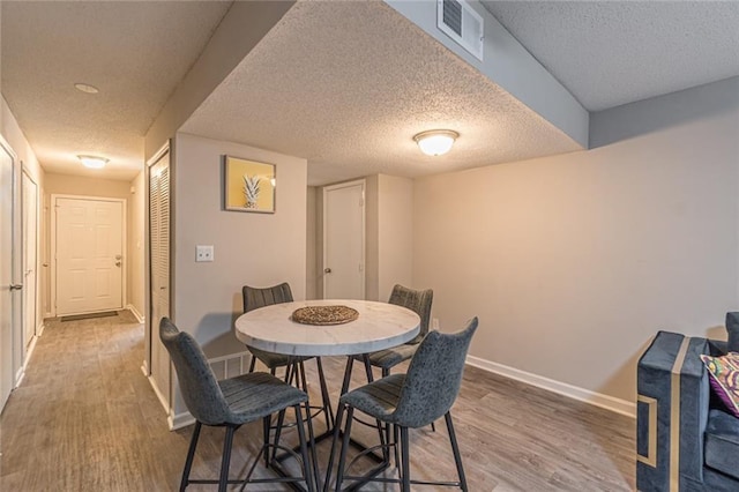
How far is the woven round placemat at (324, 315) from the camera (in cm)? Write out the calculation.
Edges: (290, 317), (358, 314)
Actual span ≈ 40.3 cm
Span in pixels = √((358 − 290)² + (317 − 314)²) = 68 px
Focal length ≈ 340 px
Distance from the camera = focal length × actual span ÷ span in pixels = 340 × 40.3 ÷ 68 = 201.5 cm
